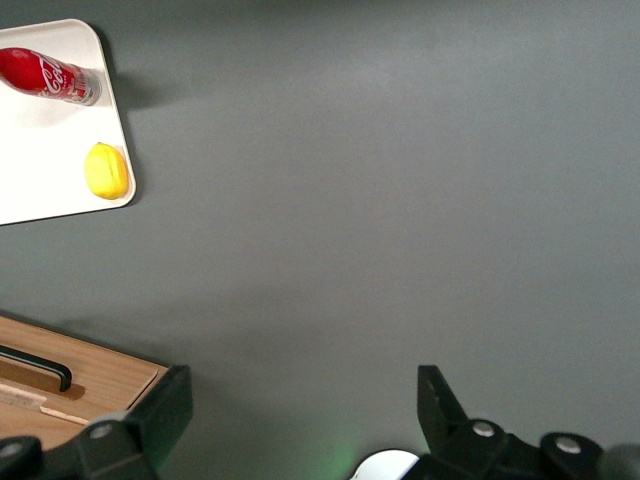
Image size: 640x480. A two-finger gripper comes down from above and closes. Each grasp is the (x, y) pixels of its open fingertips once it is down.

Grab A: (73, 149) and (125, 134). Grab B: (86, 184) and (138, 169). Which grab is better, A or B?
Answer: B

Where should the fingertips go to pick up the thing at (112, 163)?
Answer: [[86, 188], [140, 186]]

